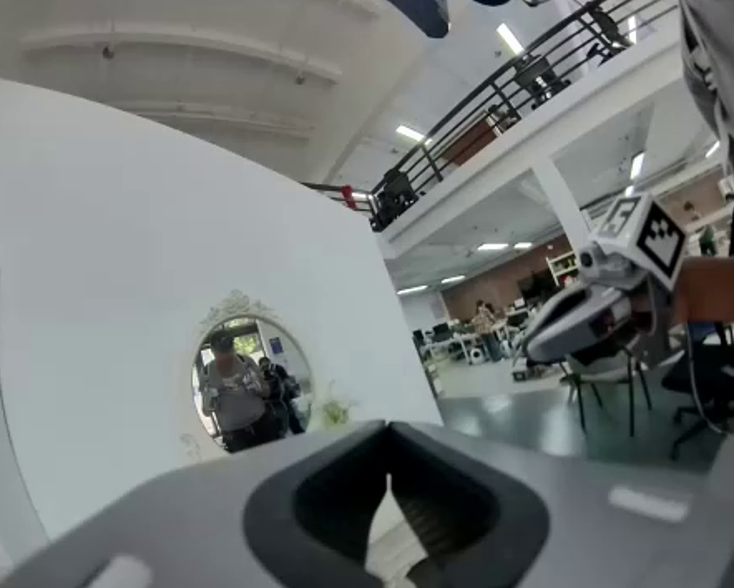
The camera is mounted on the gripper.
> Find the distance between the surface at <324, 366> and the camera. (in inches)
43.3 in
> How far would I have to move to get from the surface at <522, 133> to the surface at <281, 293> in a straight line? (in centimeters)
295.3 cm
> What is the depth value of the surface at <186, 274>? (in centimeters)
88.0 cm
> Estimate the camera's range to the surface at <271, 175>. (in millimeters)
1277 mm
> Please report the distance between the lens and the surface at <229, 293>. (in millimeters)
956 mm
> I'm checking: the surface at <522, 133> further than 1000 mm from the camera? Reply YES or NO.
YES
